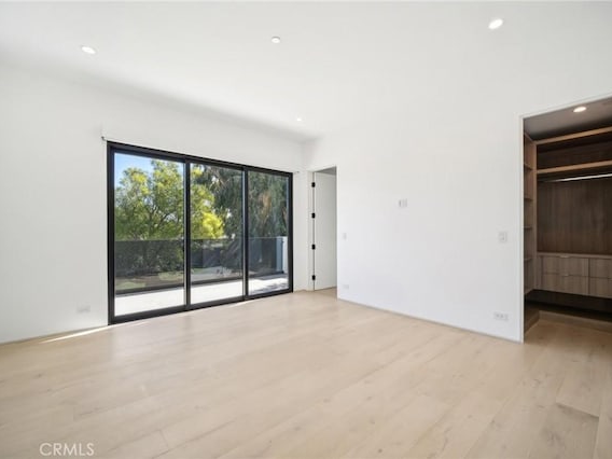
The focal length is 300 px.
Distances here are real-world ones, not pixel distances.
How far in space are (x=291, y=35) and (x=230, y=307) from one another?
12.1 feet

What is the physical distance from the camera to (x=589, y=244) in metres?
4.08

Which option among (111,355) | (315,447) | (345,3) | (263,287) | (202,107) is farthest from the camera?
(263,287)

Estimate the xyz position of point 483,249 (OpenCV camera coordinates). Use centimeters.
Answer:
(206, 23, 344)

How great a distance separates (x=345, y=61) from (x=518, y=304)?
3.11m

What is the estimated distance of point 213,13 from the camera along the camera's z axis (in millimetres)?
2295

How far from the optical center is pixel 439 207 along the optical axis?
384 centimetres

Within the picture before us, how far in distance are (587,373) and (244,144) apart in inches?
195

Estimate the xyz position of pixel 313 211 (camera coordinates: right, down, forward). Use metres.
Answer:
(0.14, -0.36, 5.93)

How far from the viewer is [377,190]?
4566 millimetres

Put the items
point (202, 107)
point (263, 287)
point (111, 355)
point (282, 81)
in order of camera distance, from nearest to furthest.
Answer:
point (111, 355), point (282, 81), point (202, 107), point (263, 287)

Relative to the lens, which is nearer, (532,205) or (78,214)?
(78,214)

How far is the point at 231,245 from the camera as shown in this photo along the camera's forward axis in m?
4.91

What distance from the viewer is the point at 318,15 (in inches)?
90.8

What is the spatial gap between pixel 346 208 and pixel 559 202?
312 cm

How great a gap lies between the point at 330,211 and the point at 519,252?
3.61m

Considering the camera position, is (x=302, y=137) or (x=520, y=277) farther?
(x=302, y=137)

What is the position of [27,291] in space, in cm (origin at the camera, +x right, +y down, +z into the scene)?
(-300, 67, 318)

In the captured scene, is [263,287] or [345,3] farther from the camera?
[263,287]

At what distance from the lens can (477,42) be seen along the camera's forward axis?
2.63 metres

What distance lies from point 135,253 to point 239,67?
8.85ft

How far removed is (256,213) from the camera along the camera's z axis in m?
5.27

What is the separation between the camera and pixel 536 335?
339cm
